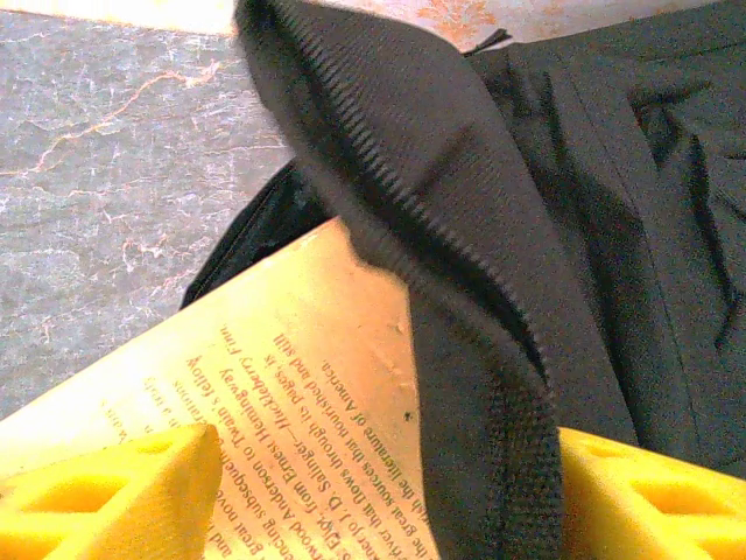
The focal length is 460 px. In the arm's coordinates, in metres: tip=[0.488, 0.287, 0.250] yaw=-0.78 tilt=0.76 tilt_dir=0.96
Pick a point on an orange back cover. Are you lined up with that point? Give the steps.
Orange back cover: at (291, 386)
Where the gripper would land if it went straight down: (434, 425)
Gap right in the image ~ -0.021 m
Gap up in the image ~ 0.013 m
Image right, in the arm's axes = (cos(yaw), sin(yaw)) = (cos(-0.78), sin(-0.78)) = (0.711, -0.703)
Image up, in the arm's axes = (-sin(yaw), cos(yaw)) = (0.703, 0.711)
Move = gap right * image right + gap up * image up = -0.021 * (0.711, -0.703) + 0.013 * (0.703, 0.711) = (-0.006, 0.024) m
New position = tip + move = (0.488, 0.287) + (-0.006, 0.024) = (0.482, 0.311) m
Distance to move = sqrt((-0.006)**2 + 0.024**2) = 0.025 m
Lined up (within 0.02 m)? 0.025 >= 0.02, so no
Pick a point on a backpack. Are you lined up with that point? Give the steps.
Backpack: at (654, 209)
Where the gripper would land if it went straight down: (434, 425)
Gap right in the image ~ 0.107 m
Gap up in the image ~ 0.093 m
Image right, in the arm's axes = (cos(yaw), sin(yaw)) = (cos(-0.78), sin(-0.78)) = (0.711, -0.703)
Image up, in the arm's axes = (-sin(yaw), cos(yaw)) = (0.703, 0.711)
Move = gap right * image right + gap up * image up = 0.107 * (0.711, -0.703) + 0.093 * (0.703, 0.711) = (0.141, -0.009) m
New position = tip + move = (0.488, 0.287) + (0.141, -0.009) = (0.629, 0.278) m
Distance to move = sqrt(0.141**2 + (-0.009)**2) = 0.141 m
Lined up (within 0.02 m)? 0.141 >= 0.02, so no
